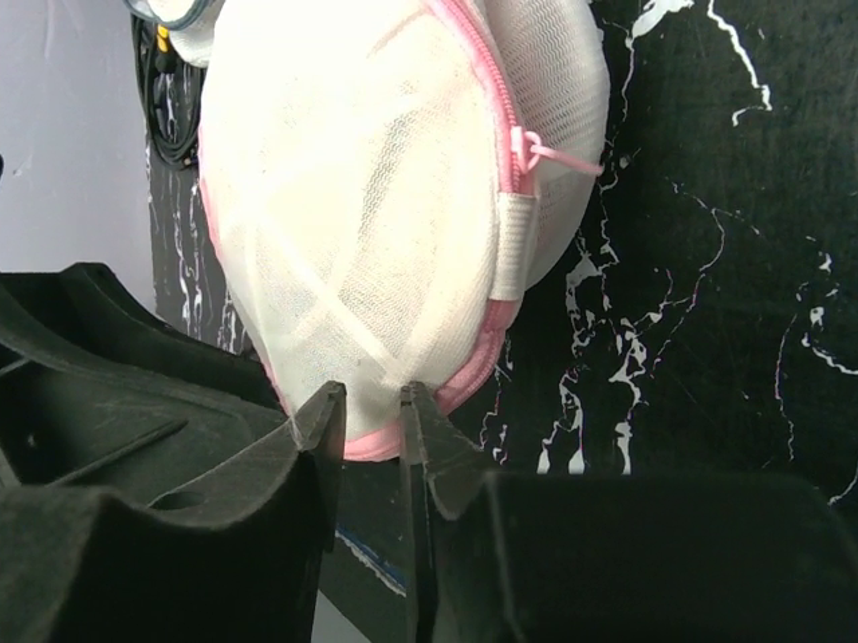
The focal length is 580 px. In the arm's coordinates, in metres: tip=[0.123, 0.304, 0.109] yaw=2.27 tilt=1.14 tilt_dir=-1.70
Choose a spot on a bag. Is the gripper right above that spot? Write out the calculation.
Bag: at (396, 194)
Where the gripper would land: (391, 392)
Offset right in the picture ≈ 0.001 m
Offset up in the picture ≈ 0.050 m
Picture right, in the arm's axes = (cos(yaw), sin(yaw)) = (cos(2.27), sin(2.27)) = (-0.644, 0.765)
Picture up, in the arm's axes = (-sin(yaw), cos(yaw)) = (-0.765, -0.644)
Move = offset right × picture right + offset up × picture up = 0.001 × (-0.644, 0.765) + 0.050 × (-0.765, -0.644) = (-0.039, -0.031) m
Goal = tip + move = (0.123, 0.304) + (-0.039, -0.031) = (0.084, 0.273) m
Length of the move = √((-0.039)² + (-0.031)²) = 0.050 m
Lined up (within 0.02 m)? 0.050 ≥ 0.02, so no
